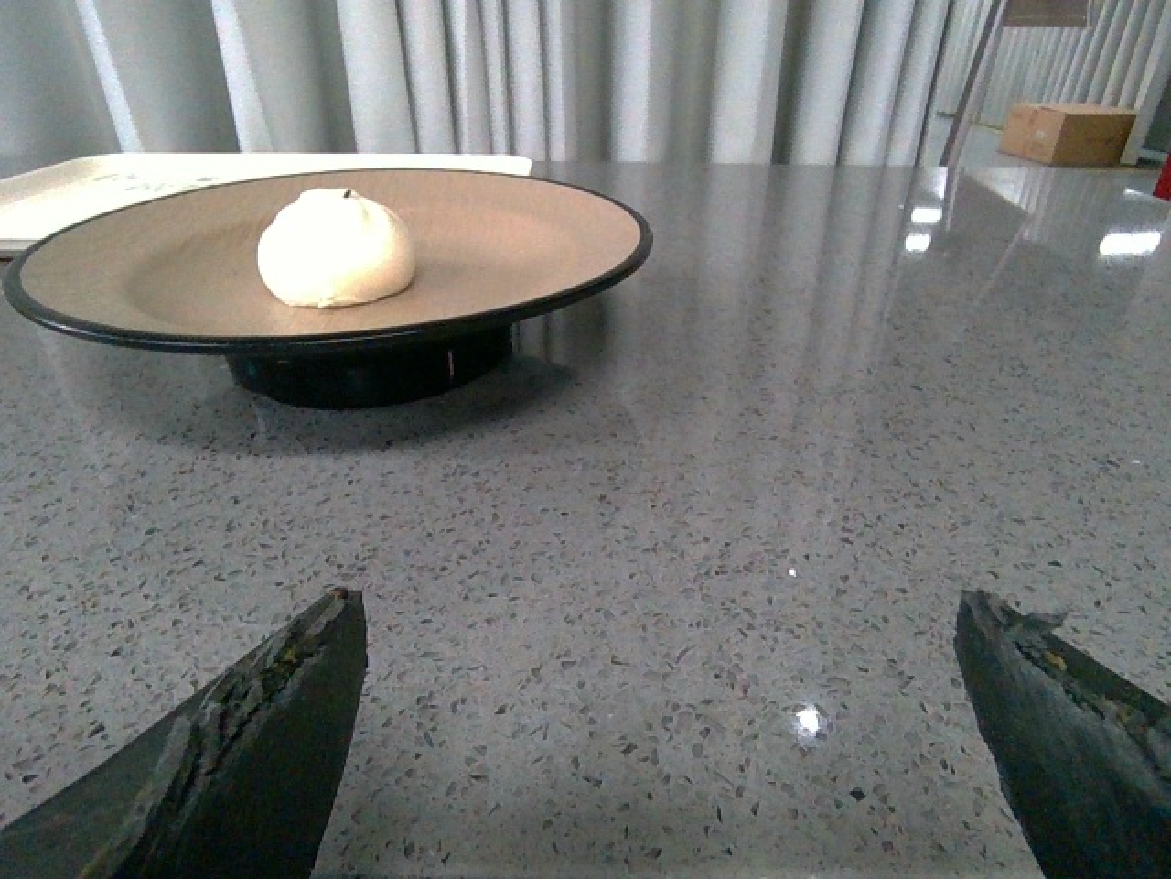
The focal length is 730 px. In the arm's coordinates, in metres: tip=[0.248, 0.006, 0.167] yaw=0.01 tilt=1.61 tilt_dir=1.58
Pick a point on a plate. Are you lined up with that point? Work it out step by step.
Plate: pixel (156, 273)
Where the gripper would land, going straight down: (640, 838)
Gap right in the image ~ -0.177 m
Gap up in the image ~ 0.206 m
Image right, in the arm's axes = (cos(yaw), sin(yaw)) = (cos(0.01), sin(0.01)) = (1.000, 0.010)
Image up, in the arm's axes = (-sin(yaw), cos(yaw)) = (-0.010, 1.000)
Move = gap right * image right + gap up * image up = -0.177 * (1.000, 0.010) + 0.206 * (-0.010, 1.000) = (-0.179, 0.204) m
Target = tip + move = (0.248, 0.006) + (-0.179, 0.204) = (0.069, 0.210) m
Distance to move = sqrt((-0.179)**2 + 0.204**2) = 0.271 m
Lined up (within 0.02 m)? 0.271 >= 0.02, so no
